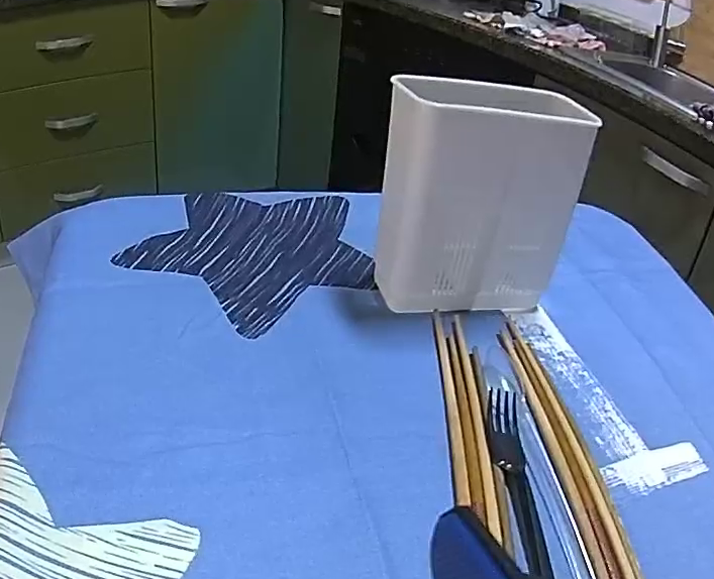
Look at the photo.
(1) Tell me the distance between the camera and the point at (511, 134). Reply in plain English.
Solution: The picture puts the point at (511, 134) at a depth of 38.4 cm.
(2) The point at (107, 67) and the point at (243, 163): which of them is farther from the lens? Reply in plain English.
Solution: In this photo, of the point at (107, 67) and the point at (243, 163), the more distant one is the point at (243, 163).
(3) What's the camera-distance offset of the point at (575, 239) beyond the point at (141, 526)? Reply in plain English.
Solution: The distance from the camera to the point at (575, 239) exceeds that to the point at (141, 526) by 33.2 cm.
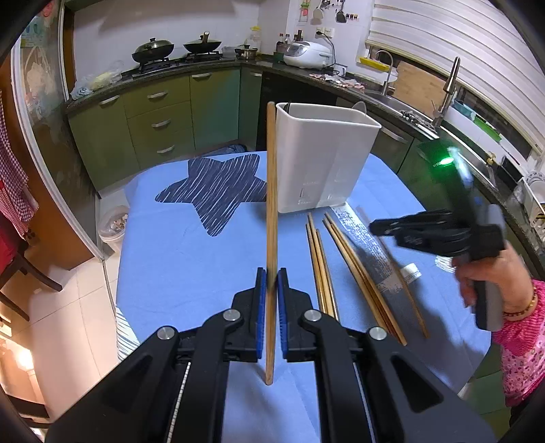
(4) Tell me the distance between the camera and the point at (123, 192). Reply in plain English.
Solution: The picture puts the point at (123, 192) at a depth of 132.3 cm.
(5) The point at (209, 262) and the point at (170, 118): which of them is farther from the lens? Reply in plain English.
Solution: In this photo, of the point at (209, 262) and the point at (170, 118), the more distant one is the point at (170, 118).
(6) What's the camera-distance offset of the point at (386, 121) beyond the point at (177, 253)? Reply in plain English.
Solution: The distance from the camera to the point at (386, 121) exceeds that to the point at (177, 253) by 41.2 cm.
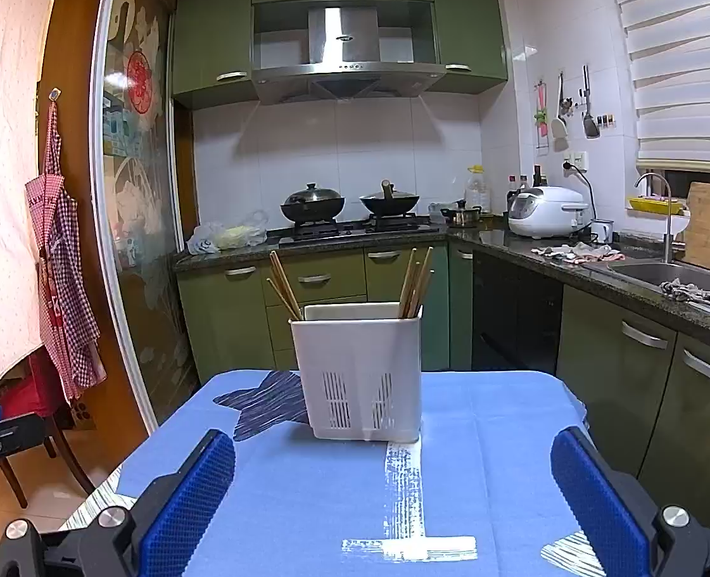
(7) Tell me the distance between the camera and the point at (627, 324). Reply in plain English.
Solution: The picture puts the point at (627, 324) at a depth of 69.6 cm.
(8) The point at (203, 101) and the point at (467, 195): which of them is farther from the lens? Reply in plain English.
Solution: In this photo, of the point at (203, 101) and the point at (467, 195), the more distant one is the point at (467, 195).
